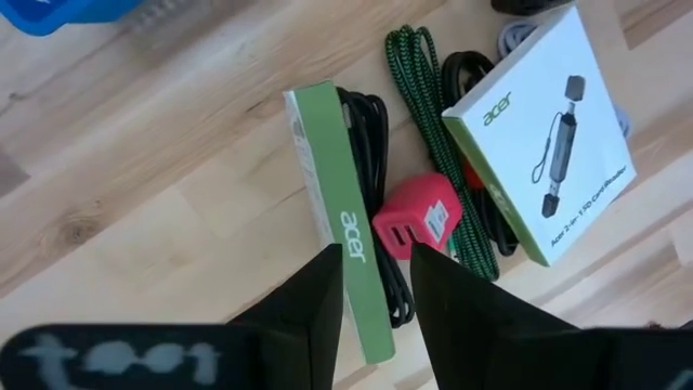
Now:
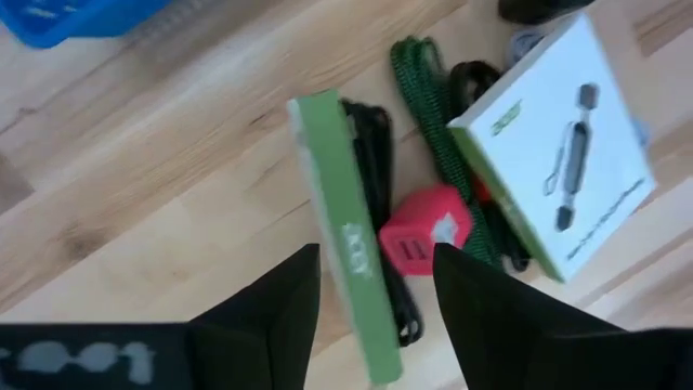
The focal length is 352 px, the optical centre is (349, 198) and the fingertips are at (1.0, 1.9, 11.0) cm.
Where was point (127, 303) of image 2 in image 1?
[125, 289]
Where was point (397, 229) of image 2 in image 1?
[390, 215]
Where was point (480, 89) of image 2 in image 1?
[472, 79]
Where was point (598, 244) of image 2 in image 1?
[580, 230]
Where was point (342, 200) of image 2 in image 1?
[338, 190]
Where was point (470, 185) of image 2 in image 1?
[461, 173]
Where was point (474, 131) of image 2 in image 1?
[467, 121]
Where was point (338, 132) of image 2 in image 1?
[337, 121]
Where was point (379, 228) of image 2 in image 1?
[373, 214]
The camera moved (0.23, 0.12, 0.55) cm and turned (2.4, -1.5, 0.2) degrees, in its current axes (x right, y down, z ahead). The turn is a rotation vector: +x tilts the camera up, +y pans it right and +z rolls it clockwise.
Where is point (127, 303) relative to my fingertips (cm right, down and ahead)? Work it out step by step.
In image 1: (125, 289)
Lens distortion: small
Without the rotation = (125, 289) rotated by (-2.4, 1.5, -0.2) degrees = (136, 304)
Parallax in x = 136 - 127 = 9 px, too small to triangulate
Depth: about 21.0 cm
Right of the camera: about -13.4 cm
Down from the camera: about 6.4 cm
Offset = (right, down, depth) - fingertips = (-13.4, 6.4, 21.0) - (1.0, 1.9, 11.0) = (-14.4, 4.5, 10.0) cm
Between the fingers? no
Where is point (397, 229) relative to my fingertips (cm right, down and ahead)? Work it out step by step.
In image 1: (390, 215)
Lens distortion: small
Without the rotation = (390, 215) rotated by (-2.4, 1.5, -0.2) degrees = (400, 230)
Parallax in x = 400 - 397 = 3 px, too small to triangulate
Depth: about 18.4 cm
Right of the camera = (x - centre x) * depth / focal length = (397 - 349) * 18.4 / 352 = 2.5 cm
Down from the camera = (y - centre y) * depth / focal length = (229 - 198) * 18.4 / 352 = 1.6 cm
Offset = (right, down, depth) - fingertips = (2.5, 1.6, 18.4) - (1.0, 1.9, 11.0) = (1.5, -0.3, 7.4) cm
Between the fingers? no
